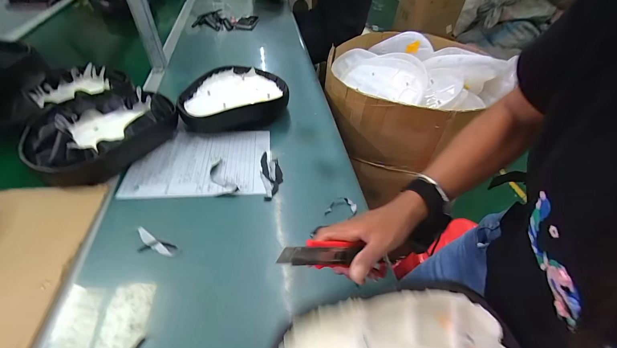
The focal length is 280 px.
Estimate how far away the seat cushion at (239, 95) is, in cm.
73.7
